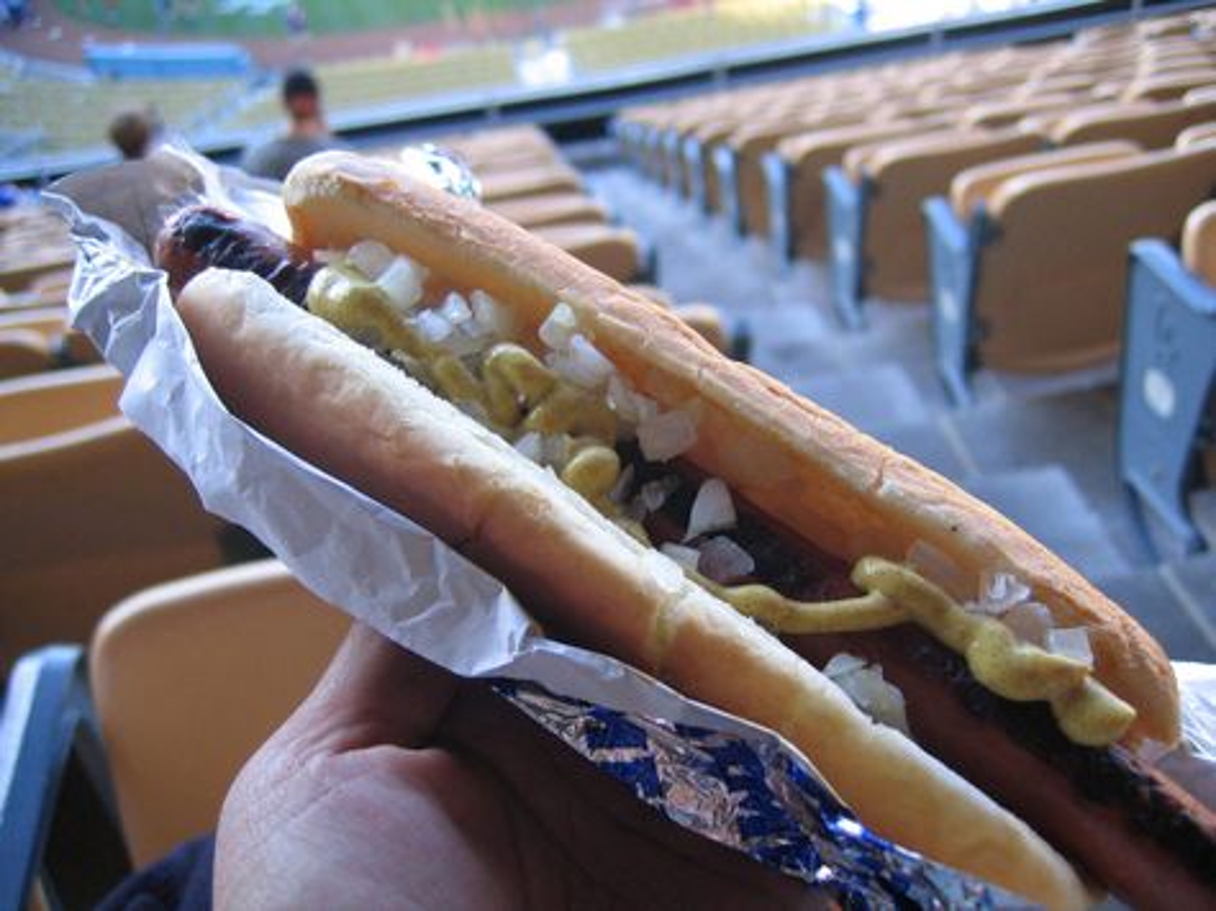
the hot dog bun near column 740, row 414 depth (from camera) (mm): 282
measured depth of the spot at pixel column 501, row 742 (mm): 293
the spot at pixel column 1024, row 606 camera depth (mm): 269
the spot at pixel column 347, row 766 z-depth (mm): 261
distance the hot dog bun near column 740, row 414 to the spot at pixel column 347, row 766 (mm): 109
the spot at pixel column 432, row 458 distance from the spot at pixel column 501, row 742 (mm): 70
